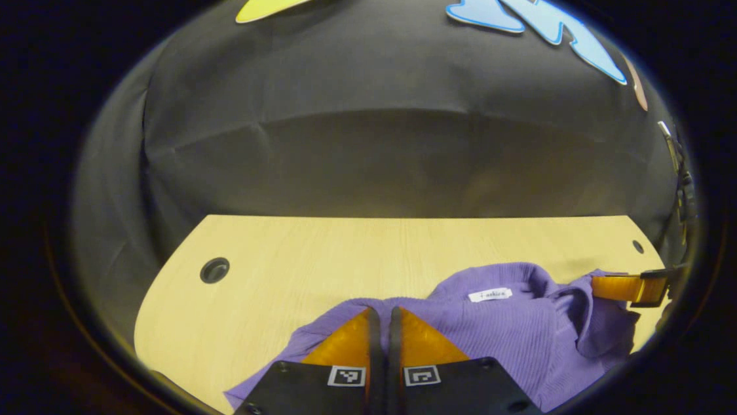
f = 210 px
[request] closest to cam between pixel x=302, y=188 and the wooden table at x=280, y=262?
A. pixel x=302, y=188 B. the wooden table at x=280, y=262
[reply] B.
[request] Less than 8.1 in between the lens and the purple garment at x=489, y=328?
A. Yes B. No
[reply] A.
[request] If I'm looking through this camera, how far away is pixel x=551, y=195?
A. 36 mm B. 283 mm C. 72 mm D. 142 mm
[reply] B.
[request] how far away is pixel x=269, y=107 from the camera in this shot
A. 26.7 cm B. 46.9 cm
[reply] A.
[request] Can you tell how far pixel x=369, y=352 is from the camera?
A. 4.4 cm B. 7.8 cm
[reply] B.
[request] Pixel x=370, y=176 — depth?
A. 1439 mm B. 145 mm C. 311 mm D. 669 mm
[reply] C.
